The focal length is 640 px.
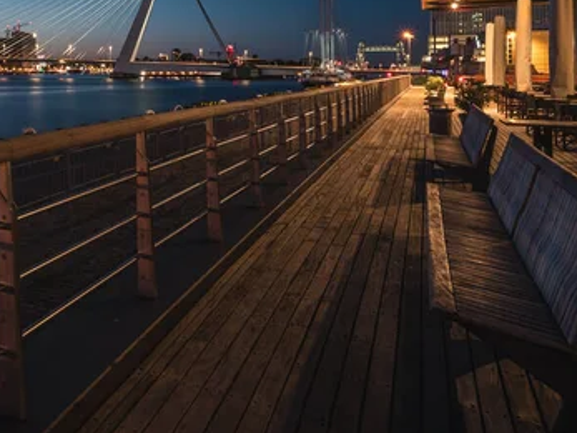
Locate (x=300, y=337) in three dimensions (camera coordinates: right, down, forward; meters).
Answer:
(0.05, 0.55, 2.99)

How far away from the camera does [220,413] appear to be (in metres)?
2.32

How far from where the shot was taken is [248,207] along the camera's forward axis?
515 cm

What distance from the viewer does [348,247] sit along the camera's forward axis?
15.0 feet

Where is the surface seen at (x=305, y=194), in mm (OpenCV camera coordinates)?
(165, -232, 6470)

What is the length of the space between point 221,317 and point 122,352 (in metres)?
0.75

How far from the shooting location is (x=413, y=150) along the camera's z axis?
10202 millimetres

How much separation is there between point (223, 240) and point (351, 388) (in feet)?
5.96

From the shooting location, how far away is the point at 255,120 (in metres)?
4.87

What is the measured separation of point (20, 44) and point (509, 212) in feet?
222

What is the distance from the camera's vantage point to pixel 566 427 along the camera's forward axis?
7.03 ft

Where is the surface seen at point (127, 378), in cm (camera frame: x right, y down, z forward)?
(-64, 64, 255)

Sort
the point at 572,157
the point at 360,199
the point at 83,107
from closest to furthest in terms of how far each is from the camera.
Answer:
the point at 360,199
the point at 572,157
the point at 83,107

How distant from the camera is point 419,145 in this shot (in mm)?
10905

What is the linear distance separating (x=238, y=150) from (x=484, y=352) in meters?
16.6

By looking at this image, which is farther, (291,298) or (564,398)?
(291,298)

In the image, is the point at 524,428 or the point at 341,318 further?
the point at 341,318

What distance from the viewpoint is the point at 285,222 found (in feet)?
17.2

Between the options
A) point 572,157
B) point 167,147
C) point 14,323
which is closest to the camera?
point 14,323

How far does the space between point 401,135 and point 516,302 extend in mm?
10427

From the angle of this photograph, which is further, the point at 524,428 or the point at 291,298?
the point at 291,298

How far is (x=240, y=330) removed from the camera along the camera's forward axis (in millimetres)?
3049

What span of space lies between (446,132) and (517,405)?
903 centimetres
